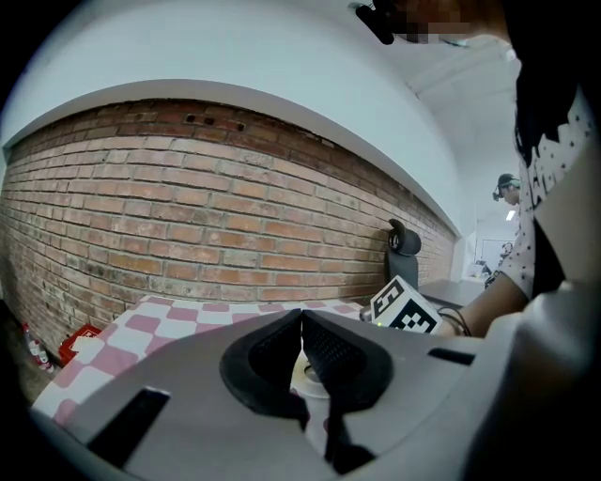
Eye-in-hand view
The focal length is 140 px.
the spot at pixel <381, 285> vs the spot at pixel <231, 212> nearer camera ... the spot at pixel <231, 212>
the spot at pixel <394, 256> range from camera ... 21.5 inches
distance the spot at pixel <231, 212> to the spot at pixel <345, 199> ... 18.5 inches
distant one of the spot at pixel <307, 283>, the spot at pixel <234, 298> ... the spot at pixel <307, 283>
